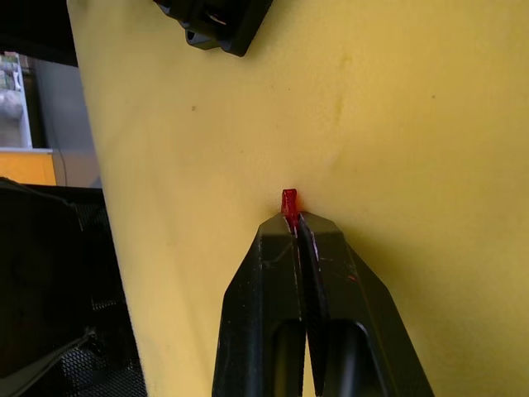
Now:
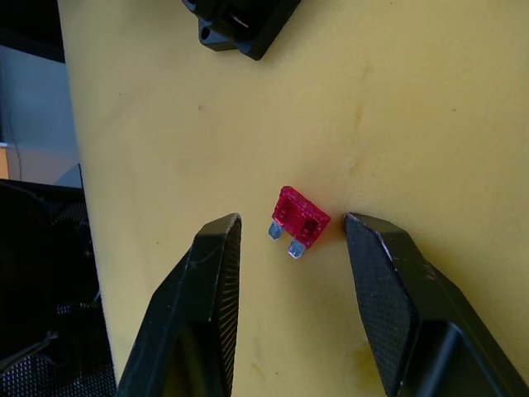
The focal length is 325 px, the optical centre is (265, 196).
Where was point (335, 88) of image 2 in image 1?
[315, 79]
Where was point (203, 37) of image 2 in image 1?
[189, 37]
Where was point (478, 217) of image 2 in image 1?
[462, 212]
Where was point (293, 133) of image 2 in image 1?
[278, 129]
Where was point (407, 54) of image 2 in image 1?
[384, 37]
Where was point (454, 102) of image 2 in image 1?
[433, 88]
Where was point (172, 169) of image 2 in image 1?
[174, 171]
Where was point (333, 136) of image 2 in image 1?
[315, 131]
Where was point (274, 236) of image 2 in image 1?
moved
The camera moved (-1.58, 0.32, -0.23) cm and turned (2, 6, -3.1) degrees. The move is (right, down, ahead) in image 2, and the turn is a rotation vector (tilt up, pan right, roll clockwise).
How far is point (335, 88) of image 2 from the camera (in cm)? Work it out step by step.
Same point in image 1: (315, 79)
Lens distortion: small
With the camera's turn undone = (315, 79) rotated by (-2, -6, 3.1) degrees = (286, 95)
Parallax in x = 286 - 335 = -49 px
Pixels from centre = 286 - 265 = 21 px
Depth = (focal length × move right - pixels from centre × move ahead) / parallax = (325 × (-1.58) - 21 × (-0.23)) / (-49) = (-513.5 - (-4.83)) / (-49) = -508.67 / (-49) = 10.4 cm
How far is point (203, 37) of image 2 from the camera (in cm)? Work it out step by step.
Same point in image 1: (189, 37)
Lens distortion: small
With the camera's turn undone = (189, 37) rotated by (-2, -6, 3.1) degrees = (162, 42)
Parallax in x = 162 - 203 = -41 px
Pixels from centre = 162 - 265 = -103 px
Depth = (focal length × move right - pixels from centre × move ahead) / parallax = (325 × (-1.58) - (-103) × (-0.23)) / (-41) = (-513.5 - 23.69) / (-41) = -537.19 / (-41) = 13.1 cm
